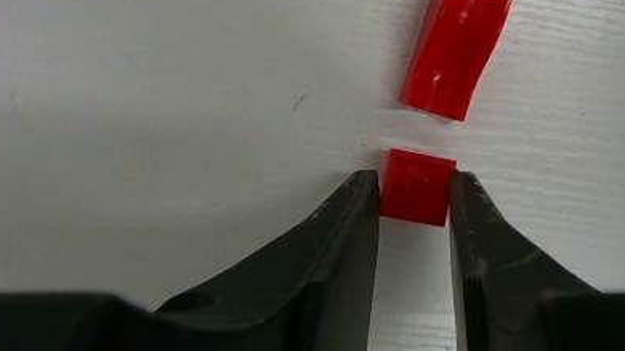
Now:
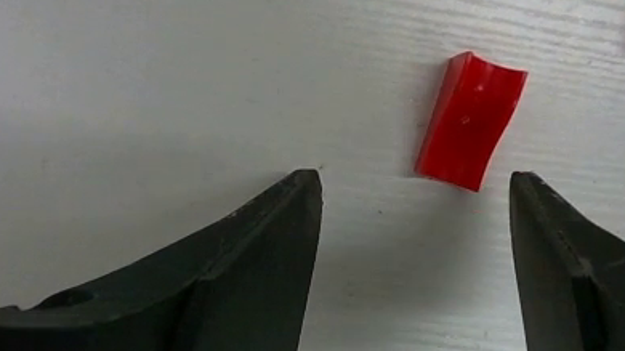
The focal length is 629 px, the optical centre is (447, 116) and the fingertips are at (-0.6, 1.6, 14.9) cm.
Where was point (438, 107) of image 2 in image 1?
[422, 36]
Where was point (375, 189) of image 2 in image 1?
[360, 123]
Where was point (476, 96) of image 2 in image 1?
[460, 23]
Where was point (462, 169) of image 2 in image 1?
[446, 99]
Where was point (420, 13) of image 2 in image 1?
out of view
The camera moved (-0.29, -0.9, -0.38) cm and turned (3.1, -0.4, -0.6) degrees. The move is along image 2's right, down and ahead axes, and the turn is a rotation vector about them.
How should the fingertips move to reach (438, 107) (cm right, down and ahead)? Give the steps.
Match in image 1: (422, 36)
Lens distortion: small
Without the rotation = (422, 36) rotated by (-3.1, 0.4, 0.6) degrees = (427, 70)
Disparity in y = 70 - 107 = -37 px
Pixels from centre = 70 - 116 = -46 px
Depth = (focal length * move down - pixels from centre * move ahead) / disparity = (629 * (-0.9) - (-46) * (-0.38)) / (-37) = (-566.1 - 17.48) / (-37) = -583.58 / (-37) = 15.8 cm
Right of the camera = (x - centre x) * depth / focal length = (438 - 447) * 15.8 / 629 = -0.2 cm
Down from the camera = (y - centre y) * depth / focal length = (107 - 116) * 15.8 / 629 = -0.2 cm
Offset = (right, down, depth) - fingertips = (-0.2, -0.2, 15.8) - (-0.6, 1.6, 14.9) = (0.4, -1.8, 0.9) cm
Is that point where the fingertips would close? no
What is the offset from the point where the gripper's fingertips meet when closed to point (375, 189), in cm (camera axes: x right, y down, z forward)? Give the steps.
Match in image 1: (360, 123)
Lens distortion: small
Without the rotation = (360, 123) rotated by (-3.1, 0.4, 0.6) degrees = (364, 156)
Disparity in y = 156 - 189 = -33 px
Pixels from centre = 156 - 116 = 40 px
Depth = (focal length * move down - pixels from centre * move ahead) / disparity = (629 * (-0.9) - 40 * (-0.38)) / (-33) = (-566.1 - (-15.2)) / (-33) = -550.9 / (-33) = 16.7 cm
Right of the camera = (x - centre x) * depth / focal length = (375 - 447) * 16.7 / 629 = -1.9 cm
Down from the camera = (y - centre y) * depth / focal length = (189 - 116) * 16.7 / 629 = 1.9 cm
Offset = (right, down, depth) - fingertips = (-1.9, 1.9, 16.7) - (-0.6, 1.6, 14.9) = (-1.3, 0.3, 1.8) cm
Is that point where the fingertips would close? maybe
